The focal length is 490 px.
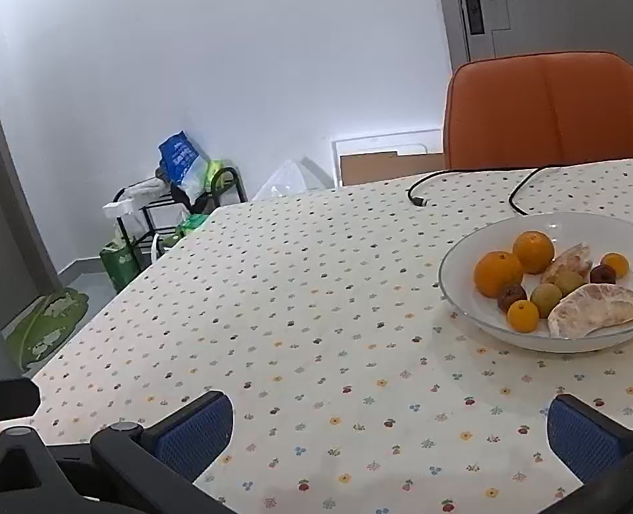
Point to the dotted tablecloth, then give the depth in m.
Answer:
(321, 305), 0.478 m

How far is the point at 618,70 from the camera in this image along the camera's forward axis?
2.430 ft

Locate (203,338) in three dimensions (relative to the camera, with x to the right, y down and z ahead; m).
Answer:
(-0.114, 0.079, 0.478)

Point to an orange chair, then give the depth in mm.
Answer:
(565,113), 788 mm

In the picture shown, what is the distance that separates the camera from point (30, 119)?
2.508 meters

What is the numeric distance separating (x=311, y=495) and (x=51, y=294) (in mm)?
2954

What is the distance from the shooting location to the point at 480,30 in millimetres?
1627

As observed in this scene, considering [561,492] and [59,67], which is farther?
[59,67]

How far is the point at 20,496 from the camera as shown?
0.059 meters

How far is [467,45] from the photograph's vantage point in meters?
1.668

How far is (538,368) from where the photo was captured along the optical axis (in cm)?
32.2

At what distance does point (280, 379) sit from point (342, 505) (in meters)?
0.141

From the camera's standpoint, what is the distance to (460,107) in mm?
764

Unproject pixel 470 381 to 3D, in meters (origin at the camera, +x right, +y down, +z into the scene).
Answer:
(0.108, 0.089, 0.332)

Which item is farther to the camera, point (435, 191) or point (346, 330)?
point (435, 191)

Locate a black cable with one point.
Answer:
(417, 201)

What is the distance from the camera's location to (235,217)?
0.793 metres

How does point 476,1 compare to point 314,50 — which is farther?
point 314,50

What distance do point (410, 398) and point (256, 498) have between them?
128 millimetres

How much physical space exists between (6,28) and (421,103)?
2.439 m
